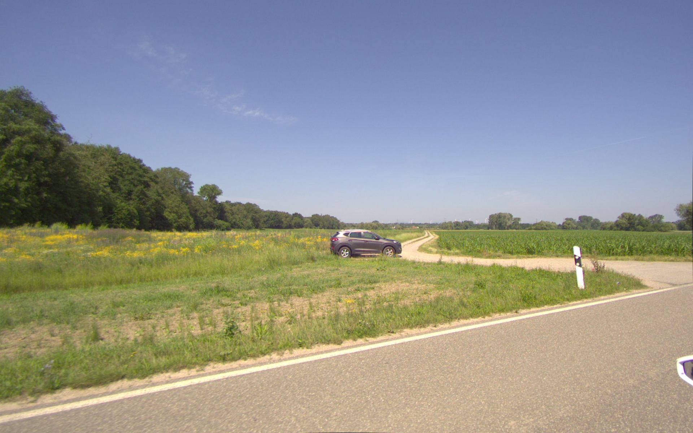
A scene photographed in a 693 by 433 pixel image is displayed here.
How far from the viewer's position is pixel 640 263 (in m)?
14.4

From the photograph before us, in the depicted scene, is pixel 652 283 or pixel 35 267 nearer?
pixel 652 283

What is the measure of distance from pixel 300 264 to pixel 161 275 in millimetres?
5783

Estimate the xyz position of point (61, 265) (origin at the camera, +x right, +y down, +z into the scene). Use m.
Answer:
(-10.86, 1.69, 13.41)

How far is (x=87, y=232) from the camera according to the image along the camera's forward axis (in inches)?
1041

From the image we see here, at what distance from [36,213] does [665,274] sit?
80344mm

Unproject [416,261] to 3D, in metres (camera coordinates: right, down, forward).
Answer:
(3.15, 1.90, 16.66)

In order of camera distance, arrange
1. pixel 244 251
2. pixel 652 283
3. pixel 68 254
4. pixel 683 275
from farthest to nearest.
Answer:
pixel 244 251, pixel 68 254, pixel 683 275, pixel 652 283

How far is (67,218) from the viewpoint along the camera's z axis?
2738 inches

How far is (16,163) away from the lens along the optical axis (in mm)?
55542

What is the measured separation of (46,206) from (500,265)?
80743mm

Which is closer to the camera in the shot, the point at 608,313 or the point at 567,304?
the point at 608,313

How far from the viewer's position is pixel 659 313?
5940mm

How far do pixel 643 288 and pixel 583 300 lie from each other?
8.39 feet

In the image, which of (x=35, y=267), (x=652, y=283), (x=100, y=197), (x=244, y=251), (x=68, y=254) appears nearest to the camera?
(x=652, y=283)

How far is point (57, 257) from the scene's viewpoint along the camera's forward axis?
14.4 metres

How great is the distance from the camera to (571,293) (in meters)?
7.53

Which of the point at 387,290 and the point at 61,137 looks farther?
the point at 61,137

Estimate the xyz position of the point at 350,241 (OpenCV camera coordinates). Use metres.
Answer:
(0.07, 1.27, 21.31)

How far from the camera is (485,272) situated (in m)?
13.5

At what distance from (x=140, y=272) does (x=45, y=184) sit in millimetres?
68979

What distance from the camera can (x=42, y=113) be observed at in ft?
195

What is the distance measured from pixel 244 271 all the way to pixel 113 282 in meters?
4.61
